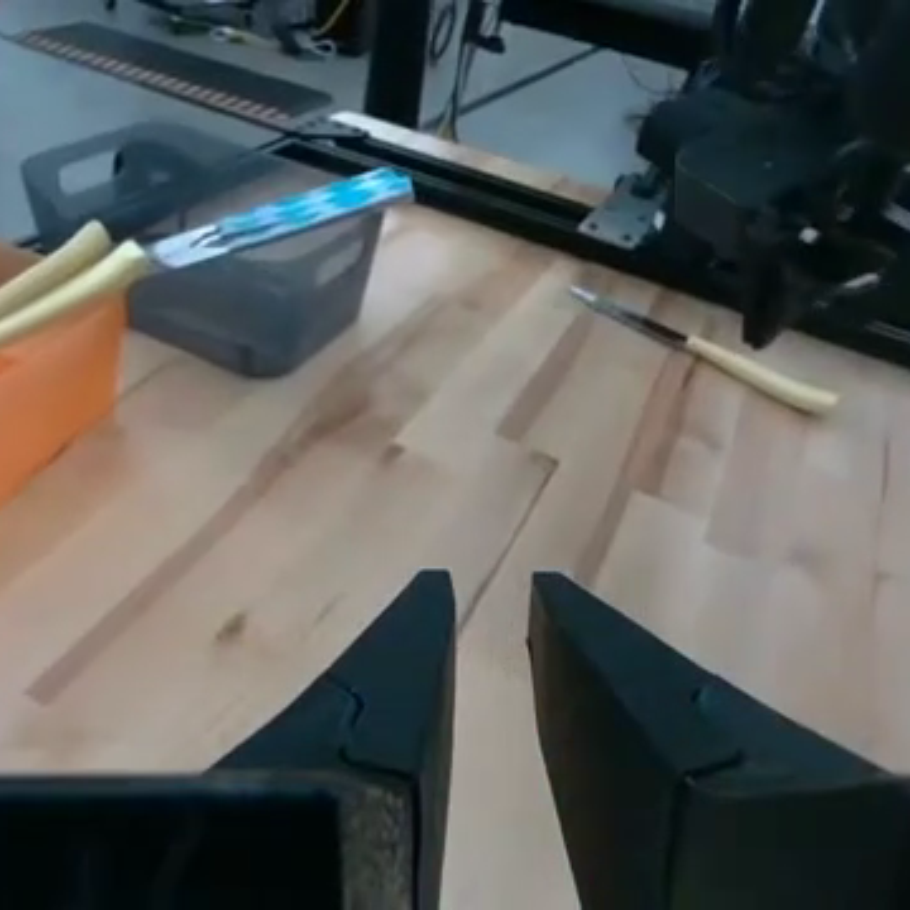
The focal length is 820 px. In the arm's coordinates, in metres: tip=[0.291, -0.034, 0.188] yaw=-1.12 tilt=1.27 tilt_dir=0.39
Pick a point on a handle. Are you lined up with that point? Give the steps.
Handle: pixel (122, 266)
Going straight down, the gripper lands: below the image
Error right in the image ≈ -0.139 m
Error up in the image ≈ 0.305 m
Image right, in the arm's axes = (cos(yaw), sin(yaw)) = (cos(-1.12), sin(-1.12)) = (0.436, -0.900)
Image up, in the arm's axes = (-sin(yaw), cos(yaw)) = (0.900, 0.436)
Move = error right × image right + error up × image up = -0.139 × (0.436, -0.900) + 0.305 × (0.900, 0.436) = (0.214, 0.258) m
New position = tip + move = (0.291, -0.034) + (0.214, 0.258) = (0.505, 0.224) m
Distance to move = √(0.214² + 0.258²) = 0.335 m
Lined up (within 0.02 m)? 0.335 ≥ 0.02, so no
